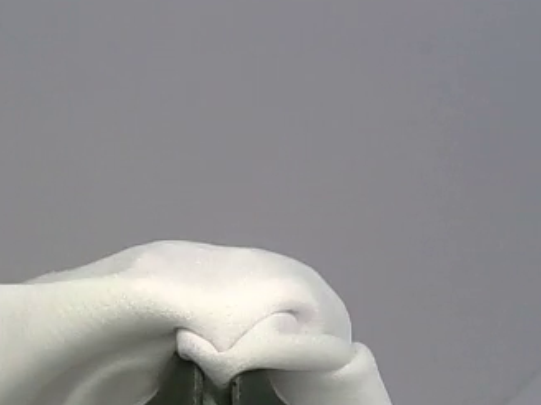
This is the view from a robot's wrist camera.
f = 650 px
Does the point at (144, 13) appear closer to the camera than the point at (20, 316) in this picture?
a: No
b: Yes
a
Depth reading at the point at (393, 61)?
a: 38.8 centimetres
b: 61.3 centimetres
a
Please report the distance between the lens and the point at (38, 20).
a: 18.2 centimetres
b: 27.5 centimetres
c: 41.7 centimetres
d: 63.1 centimetres
c
depth from camera for the point at (70, 367)
a: 7.9 centimetres
b: 12.6 centimetres
b
